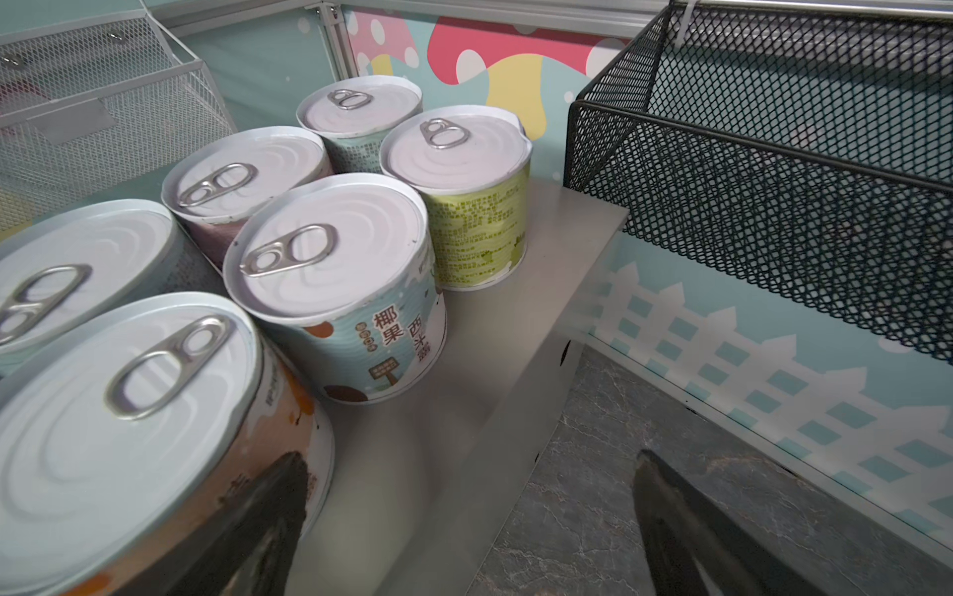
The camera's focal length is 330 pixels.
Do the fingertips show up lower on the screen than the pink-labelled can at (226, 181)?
yes
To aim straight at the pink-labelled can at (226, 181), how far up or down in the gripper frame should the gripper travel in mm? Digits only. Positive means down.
-57
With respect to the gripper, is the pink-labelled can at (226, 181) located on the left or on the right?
left
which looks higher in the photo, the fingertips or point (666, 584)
the fingertips
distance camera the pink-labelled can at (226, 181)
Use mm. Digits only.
159
